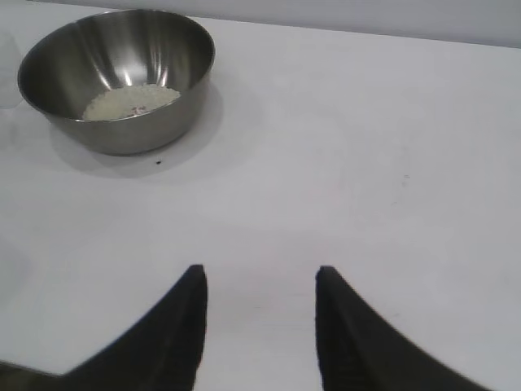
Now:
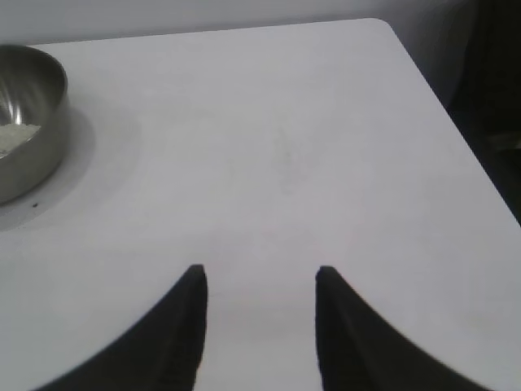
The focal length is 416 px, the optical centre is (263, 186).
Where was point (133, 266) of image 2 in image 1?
[227, 243]
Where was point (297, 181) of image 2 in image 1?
[409, 207]
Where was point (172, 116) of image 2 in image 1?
[298, 110]
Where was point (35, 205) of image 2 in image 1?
[158, 162]
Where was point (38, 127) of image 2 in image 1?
[178, 93]
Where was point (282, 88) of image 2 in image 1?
[417, 107]
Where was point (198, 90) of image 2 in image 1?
[329, 89]
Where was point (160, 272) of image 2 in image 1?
[251, 257]
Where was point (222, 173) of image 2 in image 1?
[333, 178]
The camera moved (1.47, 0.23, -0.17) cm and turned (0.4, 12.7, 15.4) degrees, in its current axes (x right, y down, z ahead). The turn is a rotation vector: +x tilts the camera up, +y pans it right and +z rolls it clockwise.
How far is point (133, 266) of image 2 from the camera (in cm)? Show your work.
Match in image 1: (227, 243)
Lens distortion: small
With the camera's turn undone = (227, 243) rotated by (-0.4, -12.7, -15.4) degrees = (150, 269)
Shift in x = 150 − 133 = 17 px
Pixels from centre = 150 − 263 = -113 px
Depth = (focal length × move right − pixels from centre × move ahead) ÷ shift = (416 × 1.47 − (-113) × (-0.17)) ÷ 17 = (611.52 − 19.21) ÷ 17 = 592.31 ÷ 17 = 34.8 cm
